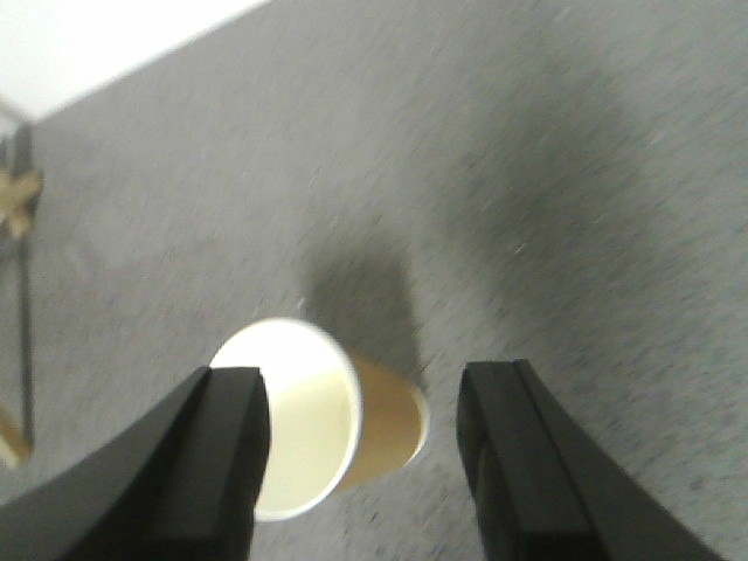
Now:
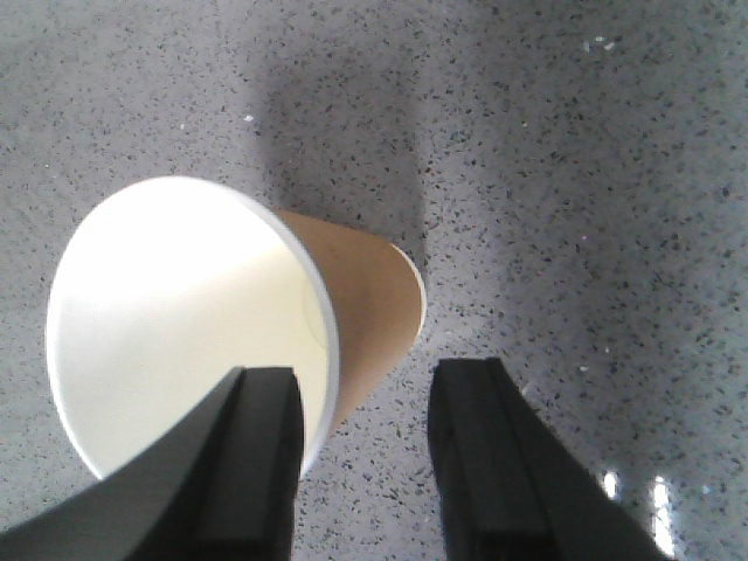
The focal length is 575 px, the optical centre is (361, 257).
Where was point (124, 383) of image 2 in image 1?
hidden
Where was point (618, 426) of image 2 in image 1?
hidden
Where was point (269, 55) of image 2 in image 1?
[315, 260]
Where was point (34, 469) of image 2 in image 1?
out of view
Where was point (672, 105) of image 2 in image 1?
[564, 276]
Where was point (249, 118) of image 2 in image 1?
[301, 302]
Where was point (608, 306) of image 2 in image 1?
hidden
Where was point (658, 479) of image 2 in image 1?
hidden
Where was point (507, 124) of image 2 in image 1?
[468, 294]
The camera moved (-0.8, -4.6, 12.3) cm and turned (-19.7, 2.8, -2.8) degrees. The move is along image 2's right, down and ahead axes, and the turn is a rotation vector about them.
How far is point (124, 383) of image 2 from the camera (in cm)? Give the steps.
Same point in image 1: hidden, so can't triangulate
Estimated depth ≈ 17.3 cm
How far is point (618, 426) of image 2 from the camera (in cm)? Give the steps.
Same point in image 1: hidden, so can't triangulate
Estimated depth ≈ 22.3 cm
